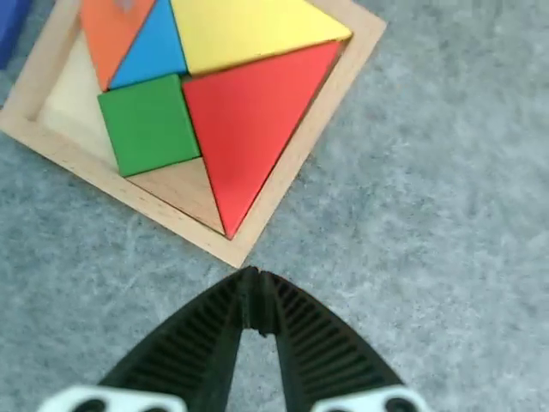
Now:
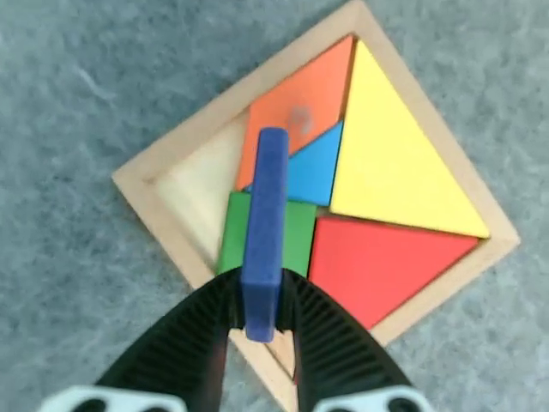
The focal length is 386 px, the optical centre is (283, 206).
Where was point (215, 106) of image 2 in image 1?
[52, 25]
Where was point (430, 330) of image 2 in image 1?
[340, 148]
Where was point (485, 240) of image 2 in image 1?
[349, 38]
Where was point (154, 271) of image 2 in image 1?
[78, 196]
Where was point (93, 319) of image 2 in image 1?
[48, 256]
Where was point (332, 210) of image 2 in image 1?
[192, 72]
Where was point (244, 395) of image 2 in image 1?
[200, 271]
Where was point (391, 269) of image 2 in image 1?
[271, 104]
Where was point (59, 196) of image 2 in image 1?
out of view
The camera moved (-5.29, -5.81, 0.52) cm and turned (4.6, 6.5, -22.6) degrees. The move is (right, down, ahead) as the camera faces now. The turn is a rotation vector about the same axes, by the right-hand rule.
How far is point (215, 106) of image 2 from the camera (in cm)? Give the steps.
In image 1: (52, 25)
Lens distortion: small
Without the rotation = (52, 25) rotated by (-4.6, -6.5, 22.6) degrees = (87, -33)
Disparity in y = -33 - 106 = -139 px
Pixels from centre = -33 - 206 = -239 px
Depth = (focal length · move down - pixels from centre · move ahead) / disparity = (386 · (-5.81) - (-239) · 0.52) / (-139) = (-2242.66 - (-124.28)) / (-139) = -2118.38 / (-139) = 15.2 cm
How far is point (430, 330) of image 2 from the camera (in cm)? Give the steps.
In image 1: (340, 148)
Lens distortion: small
Without the rotation = (340, 148) rotated by (-4.6, -6.5, 22.6) degrees = (308, 196)
Disparity in y = 196 - 330 = -134 px
Pixels from centre = 196 - 206 = -10 px
Depth = (focal length · move down - pixels from centre · move ahead) / disparity = (386 · (-5.81) - (-10) · 0.52) / (-134) = (-2242.66 - (-5.2)) / (-134) = -2237.46 / (-134) = 16.7 cm
